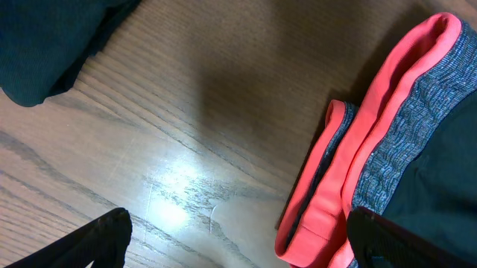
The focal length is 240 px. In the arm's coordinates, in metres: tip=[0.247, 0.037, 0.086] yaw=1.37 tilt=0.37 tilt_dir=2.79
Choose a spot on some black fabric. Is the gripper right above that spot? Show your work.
Black fabric: pixel (55, 30)
Spot straight below the gripper: (232, 164)
Offset right in the picture ≈ -0.107 m
Offset up in the picture ≈ 0.089 m
Picture right, in the arm's axes = (cos(yaw), sin(yaw)) = (cos(1.37), sin(1.37)) = (0.199, 0.980)
Picture up, in the arm's axes = (-sin(yaw), cos(yaw)) = (-0.980, 0.199)
Move = offset right × picture right + offset up × picture up = -0.107 × (0.199, 0.980) + 0.089 × (-0.980, 0.199) = (-0.109, -0.087) m
Target = tip + move = (0.247, 0.037) + (-0.109, -0.087) = (0.138, -0.050) m
Length of the move = √((-0.109)² + (-0.087)²) = 0.139 m
Lined up (within 0.02 m)? 0.139 ≥ 0.02, so no
